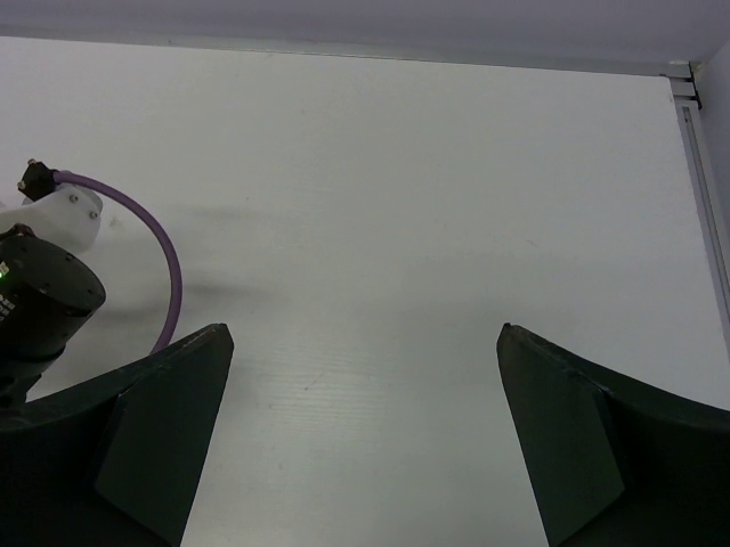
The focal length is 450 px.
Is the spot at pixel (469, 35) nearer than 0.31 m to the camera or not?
nope
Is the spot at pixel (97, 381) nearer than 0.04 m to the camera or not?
nope
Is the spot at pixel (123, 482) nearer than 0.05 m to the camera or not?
nope
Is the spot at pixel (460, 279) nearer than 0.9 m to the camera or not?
yep
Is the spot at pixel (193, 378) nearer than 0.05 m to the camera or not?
nope
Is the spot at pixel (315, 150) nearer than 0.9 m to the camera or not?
yep
